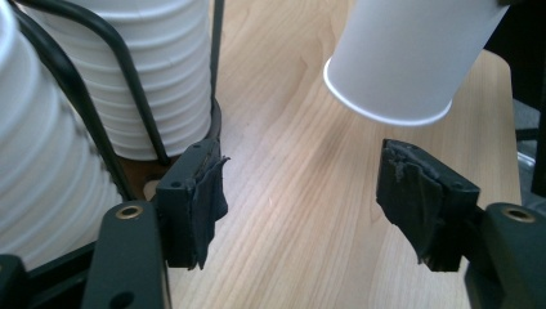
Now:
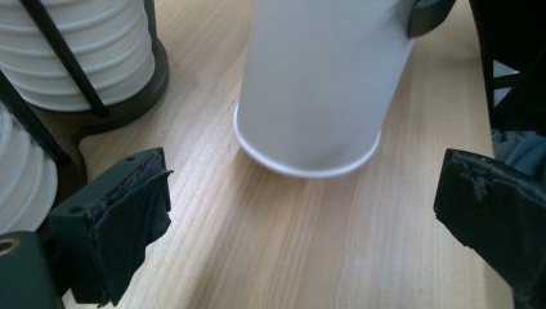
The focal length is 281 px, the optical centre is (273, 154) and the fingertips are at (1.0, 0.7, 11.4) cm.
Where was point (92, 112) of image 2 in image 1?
[157, 162]
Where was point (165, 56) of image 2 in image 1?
[219, 112]
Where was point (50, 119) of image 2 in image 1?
[125, 165]
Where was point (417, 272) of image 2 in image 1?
out of view
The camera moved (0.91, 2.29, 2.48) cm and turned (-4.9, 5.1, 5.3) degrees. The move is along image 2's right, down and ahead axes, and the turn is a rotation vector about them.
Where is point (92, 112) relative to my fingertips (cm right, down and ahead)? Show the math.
In image 1: (157, 162)
Lens distortion: small
Corrected for the turn = (157, 162) rotated by (4.9, -5.1, -5.3) degrees = (127, 150)
Disparity in y = 150 - 112 = 38 px
Pixels from centre = 150 - 154 = -4 px
Depth = (focal length * move down - pixels from centre * move ahead) / disparity = (281 * 2.29 - (-4) * 2.48) / 38 = (643.49 - (-9.92)) / 38 = 653.41 / 38 = 17.2 cm
Right of the camera = (x - centre x) * depth / focal length = (92 - 273) * 17.2 / 281 = -11.1 cm
Down from the camera = (y - centre y) * depth / focal length = (112 - 154) * 17.2 / 281 = -2.6 cm
Offset = (right, down, depth) - fingertips = (-11.1, -2.6, 17.2) - (1.0, 0.7, 11.4) = (-12.1, -3.3, 5.8) cm
Between the fingers? no
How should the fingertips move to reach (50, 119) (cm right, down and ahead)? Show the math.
In image 1: (125, 165)
Lens distortion: small
Corrected for the turn = (125, 165) rotated by (4.9, -5.1, -5.3) degrees = (92, 156)
Disparity in x = 92 - 50 = 42 px
Pixels from centre = 92 - 273 = -181 px
Depth = (focal length * move right - pixels from centre * move ahead) / disparity = (281 * 0.91 - (-181) * 2.48) / 42 = (255.71 - (-448.88)) / 42 = 704.59 / 42 = 16.8 cm
Right of the camera ~ -13.5 cm
Down from the camera ~ -2.2 cm
Offset = (right, down, depth) - fingertips = (-13.5, -2.2, 16.8) - (1.0, 0.7, 11.4) = (-14.5, -2.9, 5.4) cm
Between the fingers? no
